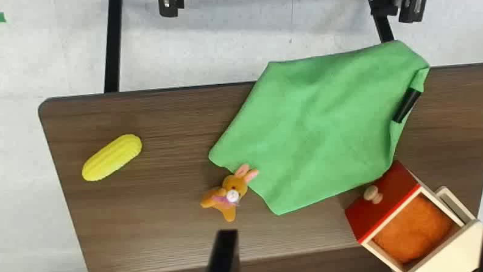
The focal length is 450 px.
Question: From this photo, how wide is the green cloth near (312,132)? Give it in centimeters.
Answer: 21.3 centimeters.

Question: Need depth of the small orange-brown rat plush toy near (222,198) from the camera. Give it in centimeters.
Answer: 63.0 centimeters.

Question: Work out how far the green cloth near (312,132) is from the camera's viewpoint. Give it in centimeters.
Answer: 61.1 centimeters.

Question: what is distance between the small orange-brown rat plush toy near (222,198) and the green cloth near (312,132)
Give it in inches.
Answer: 6.1 inches.

